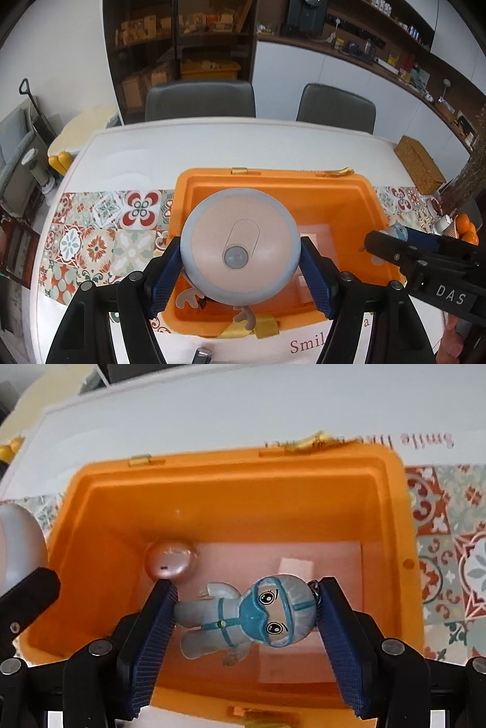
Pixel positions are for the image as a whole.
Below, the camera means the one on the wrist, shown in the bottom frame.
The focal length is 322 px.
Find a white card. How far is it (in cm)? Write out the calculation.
Position in the image: (293, 565)
Endpoints: (279, 563), (313, 572)
Size in pixels = √((313 - 279)² + (572 - 563)²) = 35 px
Actual size ≈ 3.4 cm
Depth = focal length × actual size / size in pixels = 322 × 3.4 / 35 = 31.3 cm
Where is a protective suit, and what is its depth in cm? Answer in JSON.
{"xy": [246, 614], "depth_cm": 10.5}
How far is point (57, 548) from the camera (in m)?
0.25
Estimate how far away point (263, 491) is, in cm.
26.6
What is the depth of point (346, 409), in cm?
45.2
